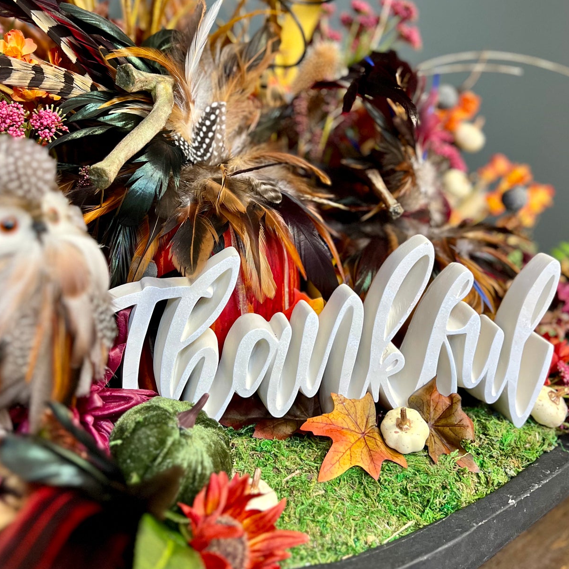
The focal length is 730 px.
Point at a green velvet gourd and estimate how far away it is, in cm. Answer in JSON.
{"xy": [170, 444], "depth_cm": 42.7}
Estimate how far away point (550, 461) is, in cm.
58.3
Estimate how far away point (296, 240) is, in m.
0.559
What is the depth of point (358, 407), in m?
0.540
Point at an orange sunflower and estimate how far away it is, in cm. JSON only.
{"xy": [239, 538], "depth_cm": 39.3}
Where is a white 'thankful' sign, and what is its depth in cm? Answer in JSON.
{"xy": [347, 337], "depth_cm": 52.6}
